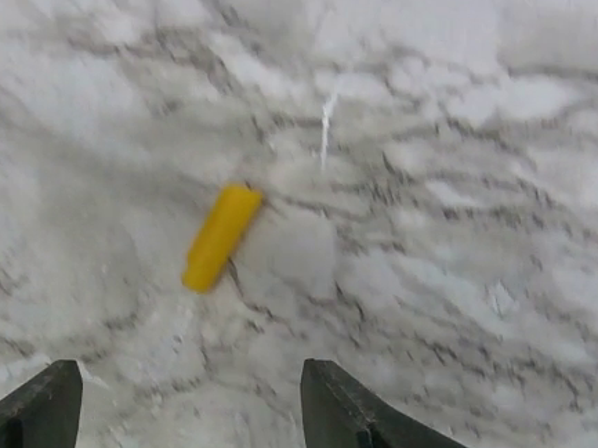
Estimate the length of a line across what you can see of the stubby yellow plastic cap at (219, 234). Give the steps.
Real span ≈ 4.2 cm
Edges: (189, 288), (247, 186)
Span in pixels = √((247 − 189)² + (288 − 186)²) = 117 px
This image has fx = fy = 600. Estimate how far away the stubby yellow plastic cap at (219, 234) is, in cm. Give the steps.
Distance from the camera = focal length × real span / span in pixels = 600 × 4.2 / 117 = 21.5 cm
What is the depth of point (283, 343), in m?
0.218
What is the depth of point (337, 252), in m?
0.206
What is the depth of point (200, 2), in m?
0.207
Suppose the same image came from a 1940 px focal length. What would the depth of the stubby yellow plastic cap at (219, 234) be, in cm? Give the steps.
Distance from the camera = focal length × real span / span in pixels = 1940 × 4.2 / 117 = 69.6 cm
